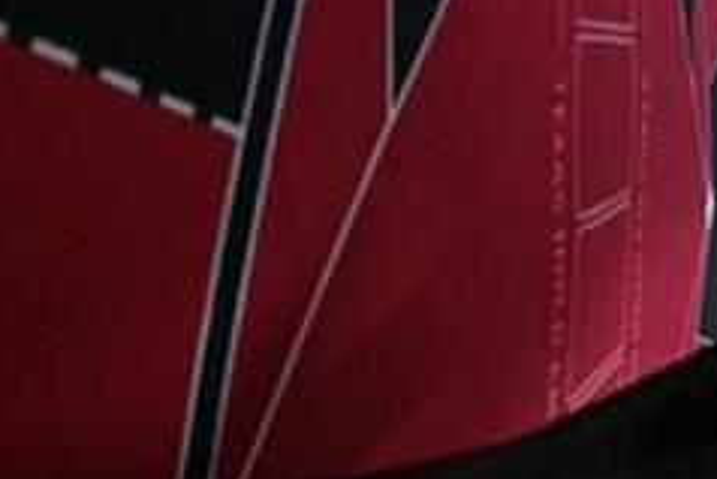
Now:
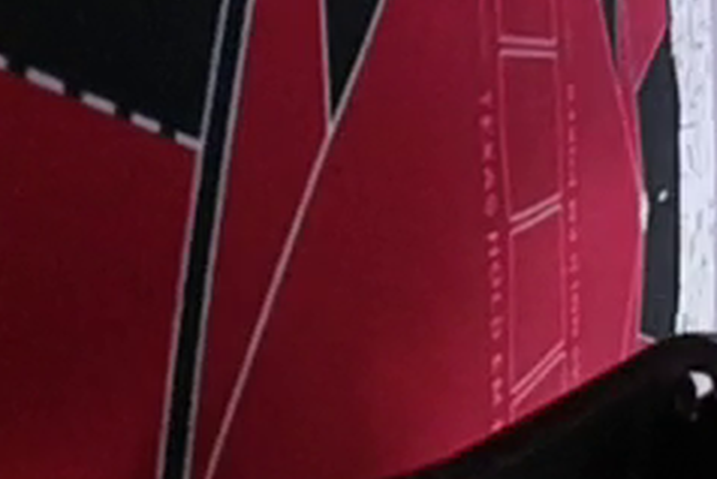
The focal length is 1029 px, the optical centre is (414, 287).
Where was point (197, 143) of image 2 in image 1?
[237, 128]
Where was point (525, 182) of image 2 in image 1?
[595, 177]
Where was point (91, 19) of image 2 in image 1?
out of view
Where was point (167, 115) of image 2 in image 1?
[202, 98]
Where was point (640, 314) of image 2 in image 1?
[699, 316]
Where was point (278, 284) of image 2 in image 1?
[323, 290]
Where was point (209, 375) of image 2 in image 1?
[238, 394]
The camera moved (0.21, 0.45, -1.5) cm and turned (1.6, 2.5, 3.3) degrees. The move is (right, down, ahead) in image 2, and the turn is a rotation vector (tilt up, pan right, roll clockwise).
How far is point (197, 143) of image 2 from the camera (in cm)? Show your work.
Same point in image 1: (237, 128)
Lens distortion: small
Without the rotation = (237, 128) rotated by (-1.6, -2.5, -3.3) degrees = (183, 168)
Disparity in y = 168 - 143 = 25 px
Pixels from centre = 168 - 287 = -119 px
Depth = (focal length × move down - pixels from centre × move ahead) / disparity = (1029 × 0.45 - (-119) × (-1.5)) / 25 = (463.05 - 178.5) / 25 = 284.55 / 25 = 11.4 cm
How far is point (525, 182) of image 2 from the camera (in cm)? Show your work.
Same point in image 1: (595, 177)
Lens distortion: small
Without the rotation = (595, 177) rotated by (-1.6, -2.5, -3.3) degrees = (543, 198)
Disparity in x = 543 - 525 = 18 px
Pixels from centre = 543 - 414 = 129 px
Depth = (focal length × move right - pixels from centre × move ahead) / disparity = (1029 × 0.21 - 129 × (-1.5)) / 18 = (216.09 - (-193.5)) / 18 = 409.59 / 18 = 22.8 cm
